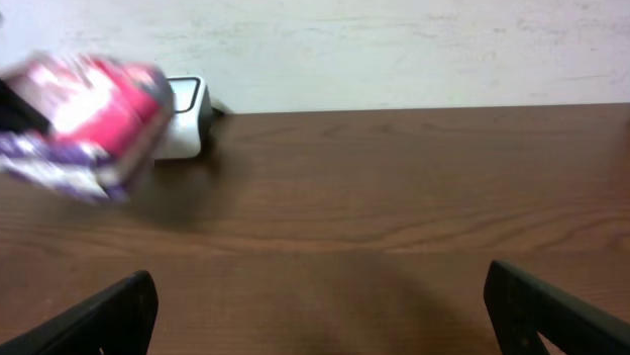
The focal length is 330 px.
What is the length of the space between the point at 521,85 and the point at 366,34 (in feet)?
0.943

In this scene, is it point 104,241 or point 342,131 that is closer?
point 104,241

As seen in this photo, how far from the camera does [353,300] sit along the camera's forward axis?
0.273 meters

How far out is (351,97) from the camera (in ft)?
1.917

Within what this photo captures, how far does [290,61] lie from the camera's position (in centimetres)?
55.0

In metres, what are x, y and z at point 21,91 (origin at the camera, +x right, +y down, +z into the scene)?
(-0.255, -0.075, 0.280)

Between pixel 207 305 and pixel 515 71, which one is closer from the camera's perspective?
pixel 207 305

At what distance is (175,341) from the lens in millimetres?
249

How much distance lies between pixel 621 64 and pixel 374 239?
22.10 inches

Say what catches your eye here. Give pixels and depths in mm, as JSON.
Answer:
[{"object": "scanner", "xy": [185, 116], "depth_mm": 448}, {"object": "pouch", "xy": [89, 123], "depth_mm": 247}]

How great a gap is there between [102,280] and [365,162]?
32.8cm

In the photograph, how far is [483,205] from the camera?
1.208 ft

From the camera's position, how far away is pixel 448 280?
0.286 metres

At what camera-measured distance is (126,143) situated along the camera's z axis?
0.820 feet

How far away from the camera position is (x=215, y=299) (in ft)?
0.912

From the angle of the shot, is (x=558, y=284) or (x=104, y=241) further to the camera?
(x=104, y=241)

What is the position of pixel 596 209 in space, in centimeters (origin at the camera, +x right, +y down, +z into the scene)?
(30.7, 3.5, 35.6)

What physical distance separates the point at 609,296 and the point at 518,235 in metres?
0.081
